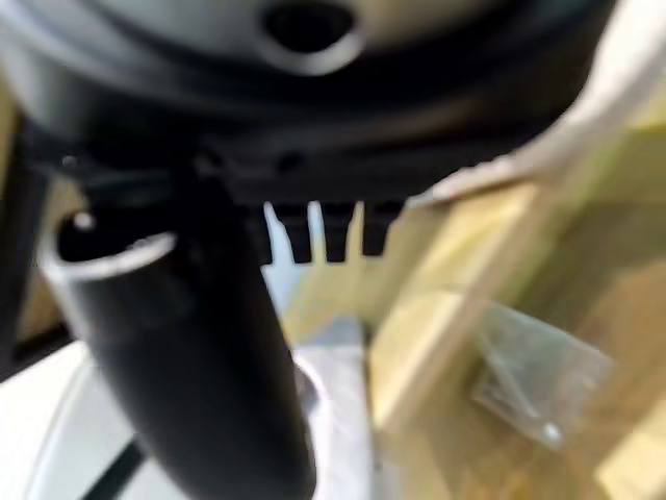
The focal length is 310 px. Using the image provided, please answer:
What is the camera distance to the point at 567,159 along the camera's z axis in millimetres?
128

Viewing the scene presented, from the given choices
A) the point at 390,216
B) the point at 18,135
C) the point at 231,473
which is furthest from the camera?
the point at 18,135

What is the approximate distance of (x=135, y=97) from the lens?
0.045 meters

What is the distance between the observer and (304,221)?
130mm

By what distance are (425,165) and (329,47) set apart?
2.7 centimetres

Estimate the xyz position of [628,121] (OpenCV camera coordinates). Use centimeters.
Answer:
(11.2, -5.2, 11.6)

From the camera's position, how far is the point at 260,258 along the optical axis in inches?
5.19

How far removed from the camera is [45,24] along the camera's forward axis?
1.55 inches

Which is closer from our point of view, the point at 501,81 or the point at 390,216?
the point at 501,81

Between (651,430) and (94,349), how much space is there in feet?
1.060

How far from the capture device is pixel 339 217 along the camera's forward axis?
0.424ft

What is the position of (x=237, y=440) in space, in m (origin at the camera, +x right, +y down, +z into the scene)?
(-0.019, 0.038, 0.065)

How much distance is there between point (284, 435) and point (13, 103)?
0.894 feet

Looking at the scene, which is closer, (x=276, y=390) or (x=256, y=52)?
(x=256, y=52)

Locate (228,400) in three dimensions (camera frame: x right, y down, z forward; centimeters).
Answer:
(-2.0, 2.8, 6.1)

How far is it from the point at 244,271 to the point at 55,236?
30mm

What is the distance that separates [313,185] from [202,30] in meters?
0.032

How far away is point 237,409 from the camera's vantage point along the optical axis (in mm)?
63

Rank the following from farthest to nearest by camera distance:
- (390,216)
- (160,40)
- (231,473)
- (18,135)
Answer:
1. (18,135)
2. (390,216)
3. (231,473)
4. (160,40)

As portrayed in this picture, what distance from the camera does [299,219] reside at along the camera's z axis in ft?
0.415

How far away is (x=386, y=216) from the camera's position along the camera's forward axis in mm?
125
